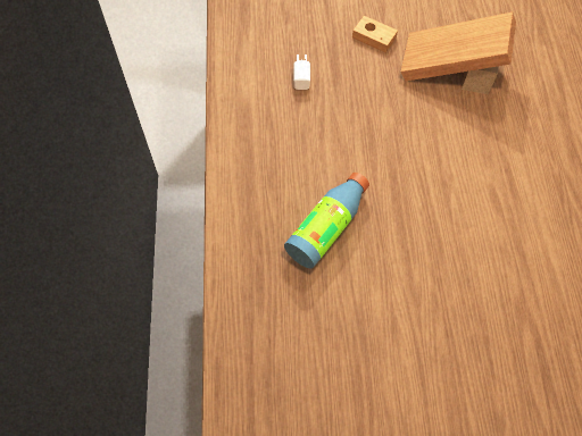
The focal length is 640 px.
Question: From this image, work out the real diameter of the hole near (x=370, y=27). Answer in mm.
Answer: 18

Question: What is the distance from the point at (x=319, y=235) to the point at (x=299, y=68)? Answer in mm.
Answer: 300

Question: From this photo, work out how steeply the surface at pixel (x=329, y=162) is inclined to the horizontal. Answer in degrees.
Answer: 0

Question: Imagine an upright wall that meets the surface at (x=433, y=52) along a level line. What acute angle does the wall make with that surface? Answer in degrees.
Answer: 60

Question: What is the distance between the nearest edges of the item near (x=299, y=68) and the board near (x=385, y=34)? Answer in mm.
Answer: 95

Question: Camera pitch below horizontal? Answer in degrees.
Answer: 63

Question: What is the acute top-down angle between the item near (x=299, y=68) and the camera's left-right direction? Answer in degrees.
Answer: 90

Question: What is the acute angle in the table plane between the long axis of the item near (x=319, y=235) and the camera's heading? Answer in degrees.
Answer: 36

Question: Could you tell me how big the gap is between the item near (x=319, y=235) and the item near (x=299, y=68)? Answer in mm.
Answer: 179

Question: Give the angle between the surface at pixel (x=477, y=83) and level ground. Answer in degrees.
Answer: 90

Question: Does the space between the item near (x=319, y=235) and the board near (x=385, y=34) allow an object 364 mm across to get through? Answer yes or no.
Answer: no

